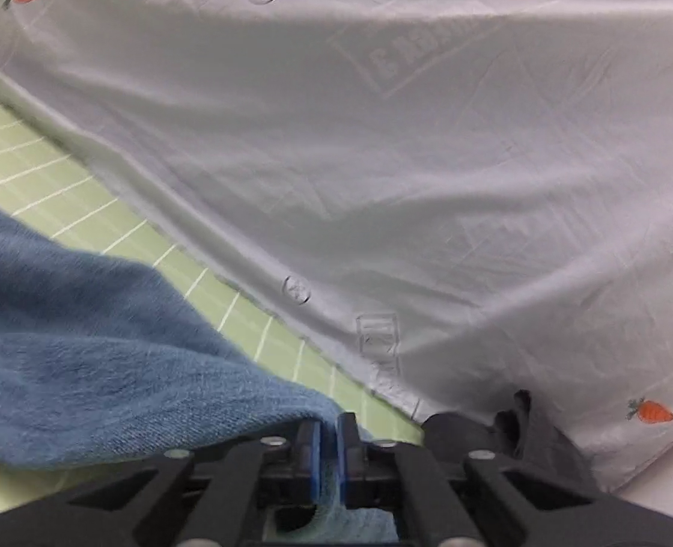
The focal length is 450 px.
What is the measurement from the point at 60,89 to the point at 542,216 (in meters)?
0.482

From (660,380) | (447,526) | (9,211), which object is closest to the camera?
(447,526)

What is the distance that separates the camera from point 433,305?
0.415 m

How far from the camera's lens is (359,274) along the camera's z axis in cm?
42.3

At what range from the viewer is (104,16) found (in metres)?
0.342

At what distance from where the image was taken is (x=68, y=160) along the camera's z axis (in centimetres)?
37.3

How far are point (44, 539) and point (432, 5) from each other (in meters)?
0.415

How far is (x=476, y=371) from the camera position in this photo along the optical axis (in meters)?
0.428

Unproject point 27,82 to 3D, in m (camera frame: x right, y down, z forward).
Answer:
(-0.321, -0.209, 0.359)

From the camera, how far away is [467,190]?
0.382 metres

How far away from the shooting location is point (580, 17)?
315 mm

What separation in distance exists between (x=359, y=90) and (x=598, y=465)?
50.3 cm

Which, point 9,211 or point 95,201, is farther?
point 95,201

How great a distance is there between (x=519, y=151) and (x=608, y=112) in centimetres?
10.1

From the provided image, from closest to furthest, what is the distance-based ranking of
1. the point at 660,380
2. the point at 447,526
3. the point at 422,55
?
the point at 447,526 → the point at 422,55 → the point at 660,380

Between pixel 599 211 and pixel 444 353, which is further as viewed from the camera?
pixel 444 353

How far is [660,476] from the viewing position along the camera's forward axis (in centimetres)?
43.5

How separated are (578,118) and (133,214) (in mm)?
418

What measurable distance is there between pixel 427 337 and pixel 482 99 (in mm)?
228

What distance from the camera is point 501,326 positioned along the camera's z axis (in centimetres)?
40.2

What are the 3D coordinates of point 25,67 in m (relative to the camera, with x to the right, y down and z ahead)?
(-0.323, -0.226, 0.353)

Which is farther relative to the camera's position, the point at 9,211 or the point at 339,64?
the point at 339,64

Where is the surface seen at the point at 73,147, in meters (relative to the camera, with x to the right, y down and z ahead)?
(-0.257, -0.129, 0.377)
